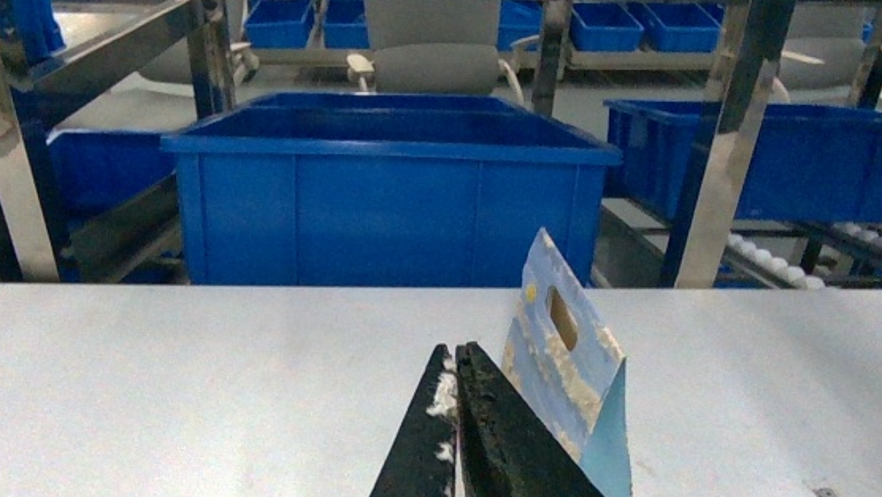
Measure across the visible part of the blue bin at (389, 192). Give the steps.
Physical span ≈ 44.6 cm
Edge pixels: (180, 192), (602, 192)
Apparent span = 602 − 180 = 422 px
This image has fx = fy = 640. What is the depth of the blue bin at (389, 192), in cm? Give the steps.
Distance = focal length × physical span / apparent span = 640 × 44.6 / 422 = 67.6 cm
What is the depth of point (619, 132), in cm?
124.8
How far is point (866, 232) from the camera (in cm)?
97.7
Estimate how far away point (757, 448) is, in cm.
45.6
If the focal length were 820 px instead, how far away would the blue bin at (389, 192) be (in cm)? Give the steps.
Distance = focal length × physical span / apparent span = 820 × 44.6 / 422 = 86.7 cm
